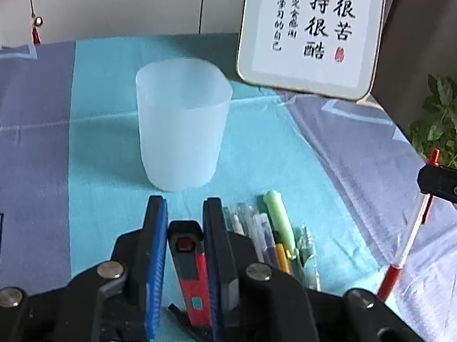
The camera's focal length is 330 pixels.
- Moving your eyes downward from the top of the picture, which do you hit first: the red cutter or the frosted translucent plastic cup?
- The frosted translucent plastic cup
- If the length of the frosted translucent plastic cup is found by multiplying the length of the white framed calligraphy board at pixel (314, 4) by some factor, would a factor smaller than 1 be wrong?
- No
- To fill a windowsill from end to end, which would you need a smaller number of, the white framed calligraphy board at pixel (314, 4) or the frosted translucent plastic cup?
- The white framed calligraphy board
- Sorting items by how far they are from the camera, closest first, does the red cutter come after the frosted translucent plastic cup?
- No
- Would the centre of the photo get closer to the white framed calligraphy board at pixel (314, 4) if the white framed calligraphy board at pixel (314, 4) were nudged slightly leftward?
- Yes
